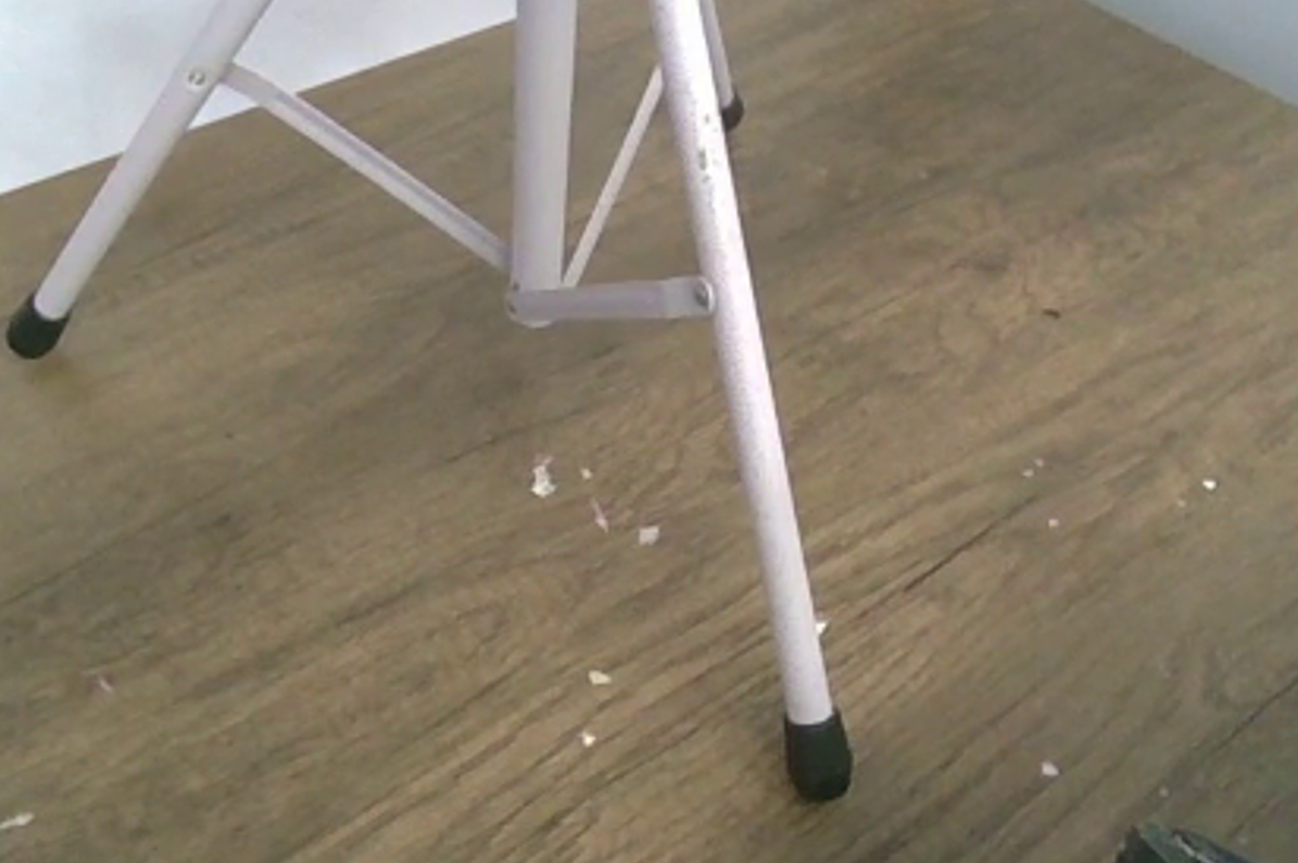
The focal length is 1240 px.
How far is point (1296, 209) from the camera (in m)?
0.598
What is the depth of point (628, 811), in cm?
37.4
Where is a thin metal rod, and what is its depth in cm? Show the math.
Position in the image: (244, 83)
Endpoints: (231, 69), (505, 255)
Span in the image = sqrt((505 - 231)**2 + (255 - 69)**2) = 331 px
Physical span ~ 11.8 cm
Depth = focal length * physical span / span in the image = 1240 * 11.8 / 331 = 44.2 cm
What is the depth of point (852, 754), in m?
0.389
